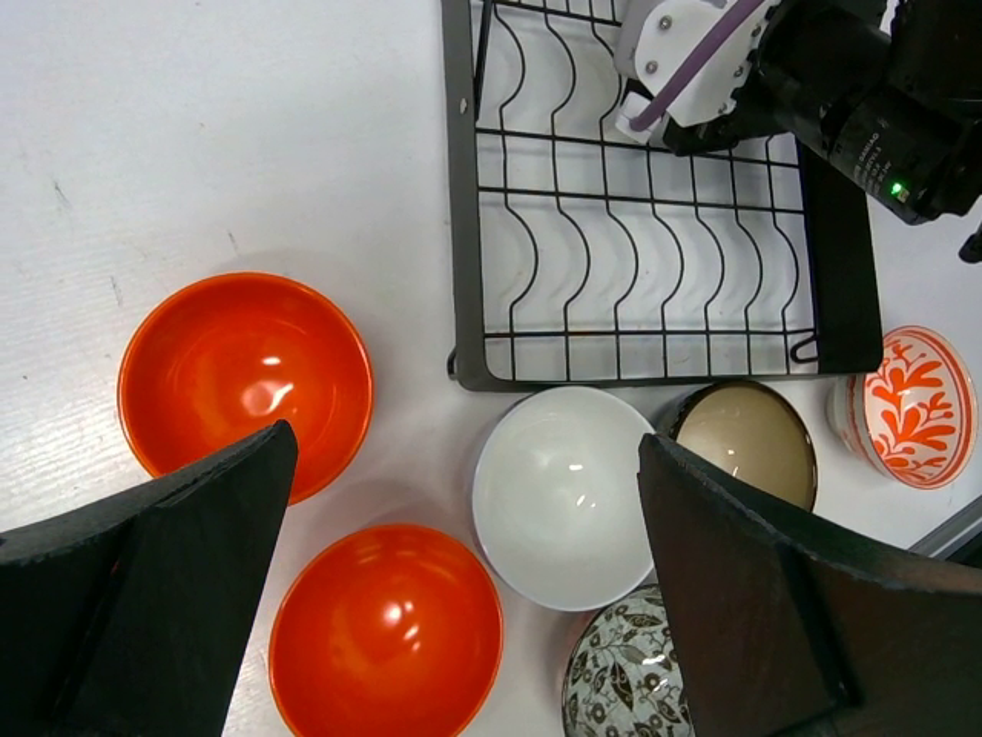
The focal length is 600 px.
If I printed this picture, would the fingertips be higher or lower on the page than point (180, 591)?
higher
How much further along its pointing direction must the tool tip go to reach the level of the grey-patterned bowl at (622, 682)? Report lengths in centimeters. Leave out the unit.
0.8
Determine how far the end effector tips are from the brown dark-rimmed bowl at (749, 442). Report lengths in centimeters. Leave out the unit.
31.5
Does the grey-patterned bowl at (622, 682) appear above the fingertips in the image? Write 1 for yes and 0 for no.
0
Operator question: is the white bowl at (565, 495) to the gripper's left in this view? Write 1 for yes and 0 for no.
0
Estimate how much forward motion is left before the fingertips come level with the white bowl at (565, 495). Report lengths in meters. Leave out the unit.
0.103
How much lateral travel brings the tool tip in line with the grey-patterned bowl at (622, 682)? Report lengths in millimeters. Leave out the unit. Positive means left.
-90
